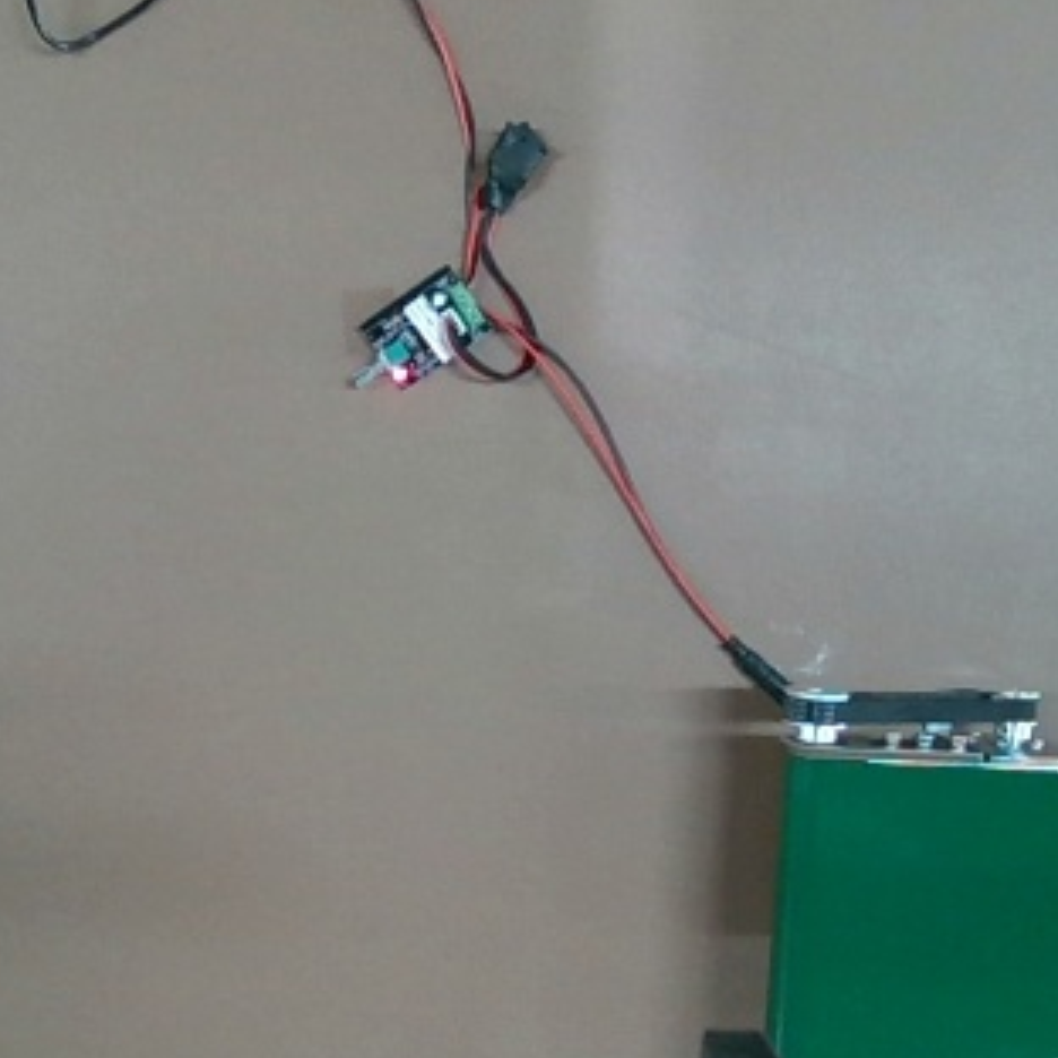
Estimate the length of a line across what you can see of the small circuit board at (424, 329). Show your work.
Real size ≈ 6.0 cm
Edge pixels: (361, 370), (472, 299)
Apparent size = √((472 − 361)² + (370 − 299)²) = 132 px
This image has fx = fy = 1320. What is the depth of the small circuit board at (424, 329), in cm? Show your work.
Distance from the camera = focal length × real size ÷ apparent size = 1320 × 6.0 ÷ 132 = 60.0 cm
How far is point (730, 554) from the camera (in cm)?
61.1
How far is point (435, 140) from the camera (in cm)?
59.3
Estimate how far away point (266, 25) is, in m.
0.587
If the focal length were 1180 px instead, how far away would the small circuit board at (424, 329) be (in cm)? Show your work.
Distance from the camera = focal length × real size ÷ apparent size = 1180 × 6.0 ÷ 132 = 53.6 cm
